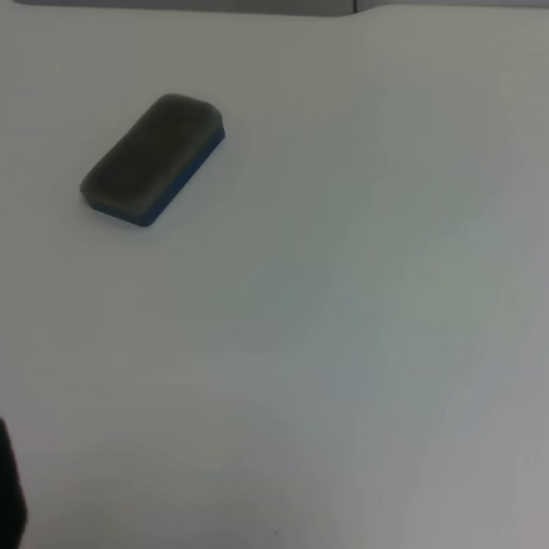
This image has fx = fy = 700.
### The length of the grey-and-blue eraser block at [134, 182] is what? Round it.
approximately 0.11 meters

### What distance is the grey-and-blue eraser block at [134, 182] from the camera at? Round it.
approximately 0.48 meters

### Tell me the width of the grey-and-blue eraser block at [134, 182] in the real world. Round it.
approximately 0.06 meters

